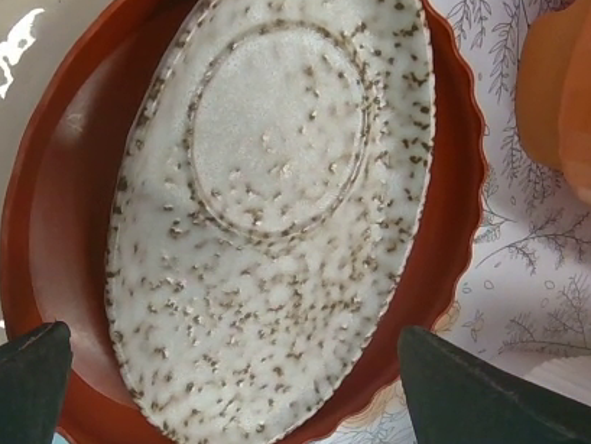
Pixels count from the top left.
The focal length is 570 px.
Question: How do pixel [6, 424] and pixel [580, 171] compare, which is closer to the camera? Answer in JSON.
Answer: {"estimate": "pixel [6, 424]"}

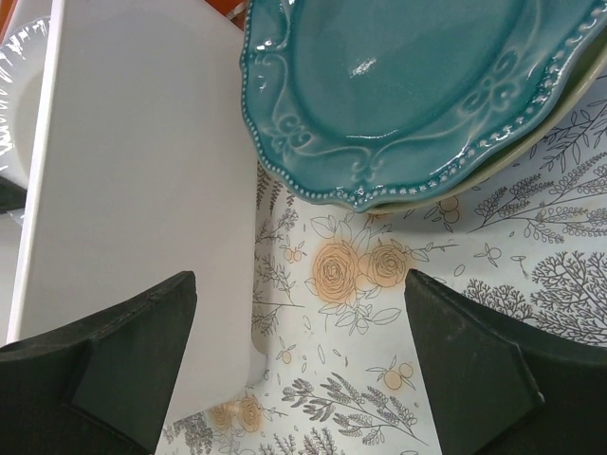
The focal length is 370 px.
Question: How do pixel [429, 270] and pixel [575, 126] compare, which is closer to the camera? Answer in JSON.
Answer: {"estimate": "pixel [575, 126]"}

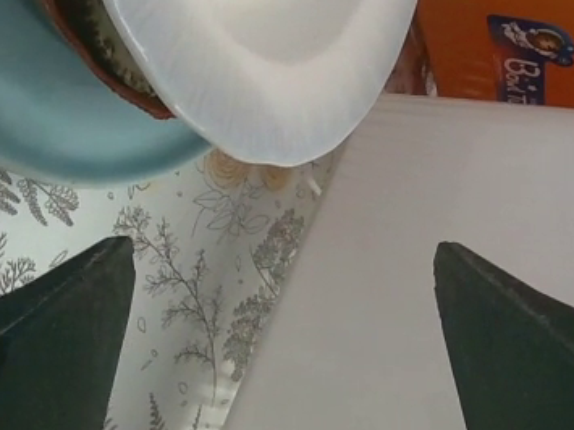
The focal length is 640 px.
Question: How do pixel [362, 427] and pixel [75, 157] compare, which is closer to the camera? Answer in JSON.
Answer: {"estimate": "pixel [75, 157]"}

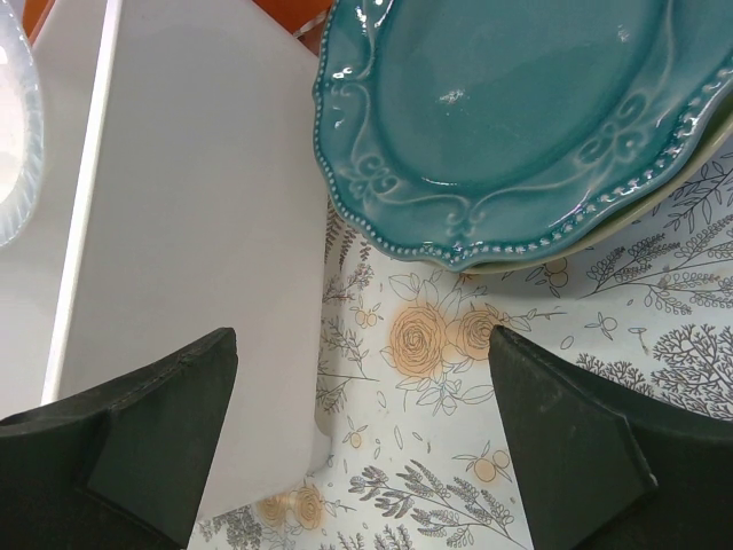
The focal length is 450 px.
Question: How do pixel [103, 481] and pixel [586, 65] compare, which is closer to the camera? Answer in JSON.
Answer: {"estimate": "pixel [103, 481]"}

